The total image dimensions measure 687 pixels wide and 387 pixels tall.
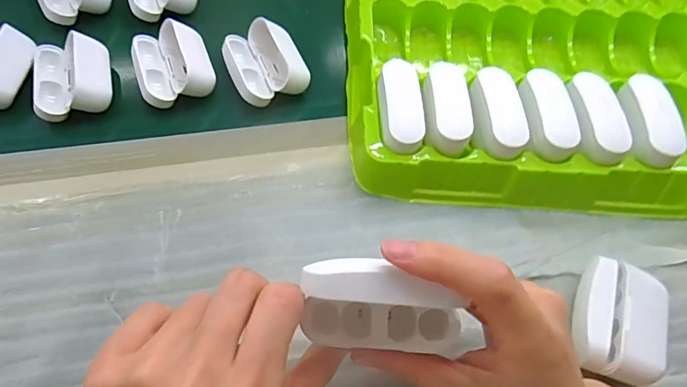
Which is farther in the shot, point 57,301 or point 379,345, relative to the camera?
point 57,301

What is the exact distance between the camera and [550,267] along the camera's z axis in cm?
29.1

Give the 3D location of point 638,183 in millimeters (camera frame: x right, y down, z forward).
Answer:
(181, -5, 307)

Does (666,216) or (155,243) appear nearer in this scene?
(155,243)

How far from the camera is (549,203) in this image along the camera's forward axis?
30.9 cm

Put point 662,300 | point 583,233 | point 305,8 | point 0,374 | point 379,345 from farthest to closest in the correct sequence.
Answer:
point 305,8, point 583,233, point 662,300, point 0,374, point 379,345

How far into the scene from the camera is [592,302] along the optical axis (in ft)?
0.857

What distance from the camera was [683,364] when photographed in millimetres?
270

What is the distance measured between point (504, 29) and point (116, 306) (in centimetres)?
34.9

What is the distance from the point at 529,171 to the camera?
0.296 m

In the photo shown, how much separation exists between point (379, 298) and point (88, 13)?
0.351 meters

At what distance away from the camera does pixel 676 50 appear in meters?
0.401

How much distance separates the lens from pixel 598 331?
9.95 inches

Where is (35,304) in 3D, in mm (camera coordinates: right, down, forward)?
(-175, 62, 245)

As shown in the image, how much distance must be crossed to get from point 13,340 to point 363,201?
8.52 inches

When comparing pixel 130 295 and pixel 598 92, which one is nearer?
pixel 130 295

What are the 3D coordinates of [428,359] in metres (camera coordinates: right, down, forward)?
(0.035, 0.070, 0.195)

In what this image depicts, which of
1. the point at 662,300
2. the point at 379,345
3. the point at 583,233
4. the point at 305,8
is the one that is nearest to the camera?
the point at 379,345

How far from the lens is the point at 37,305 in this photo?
9.64 inches

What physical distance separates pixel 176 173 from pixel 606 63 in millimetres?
334

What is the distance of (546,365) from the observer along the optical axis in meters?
0.181

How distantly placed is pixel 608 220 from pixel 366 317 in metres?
0.203

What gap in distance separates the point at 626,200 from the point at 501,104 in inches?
3.98
